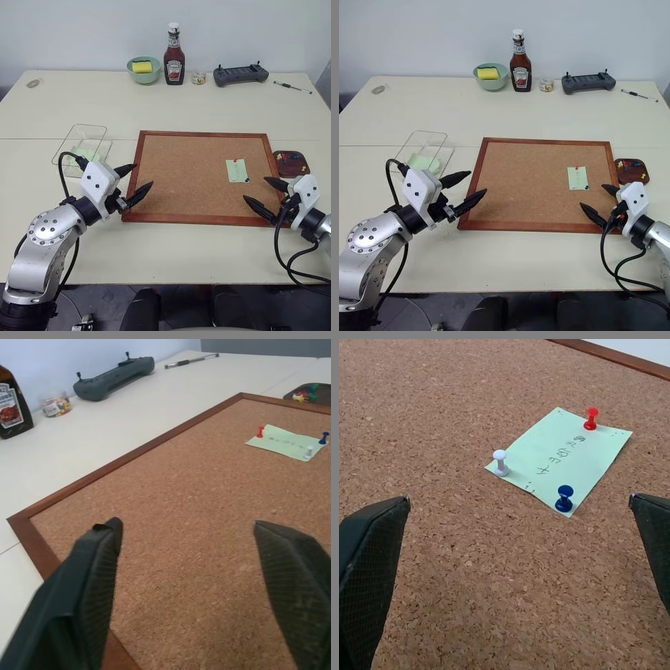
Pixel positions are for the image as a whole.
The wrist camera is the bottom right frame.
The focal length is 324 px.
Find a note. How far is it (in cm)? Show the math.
Location: (560, 457)
Edges: (526, 431), (602, 476)
Span in the image = sqrt((602 - 526)**2 + (476 - 431)**2) = 88 px
Physical span ~ 5.1 cm
Depth = focal length * physical span / span in the image = 324 * 5.1 / 88 = 18.8 cm
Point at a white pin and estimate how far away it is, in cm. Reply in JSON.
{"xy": [500, 461], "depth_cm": 15.9}
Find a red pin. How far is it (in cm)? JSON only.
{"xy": [591, 419], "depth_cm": 19.3}
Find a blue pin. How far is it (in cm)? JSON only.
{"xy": [564, 498], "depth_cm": 14.5}
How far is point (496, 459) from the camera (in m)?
0.16
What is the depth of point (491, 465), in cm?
17.1
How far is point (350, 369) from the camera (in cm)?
24.5
